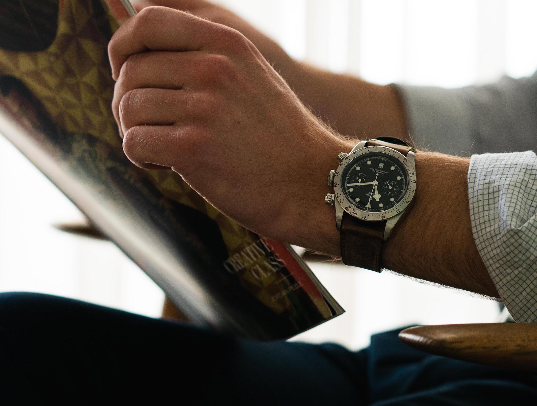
I'm wondering whether the stainless steel watch case is less wide than 20 mm. Reply YES or NO. NO
Let's figure out how wide the brown leather watch strap at (364,231) is. (Unit: mm) Use a full sentence. Side to side, the width of the brown leather watch strap at (364,231) is about 22 mm.
How long is the wristwatch please, in mm? Use a full sentence. The estimated length of the wristwatch is 67 mm.
How wide does the hand have to open to take the black watch dial, in mm? Use a full sentence. The real-world width of the black watch dial is close to 34 mm.
Estimate how far from the lens the black watch dial is. (Unit: mm) Use a full sentence. The camera is separated from the black watch dial by 324 mm.
Would you mind estimating how wide the wristwatch is, in mm? Use a full sentence. To grasp the wristwatch, the gripper must open about 43 mm.
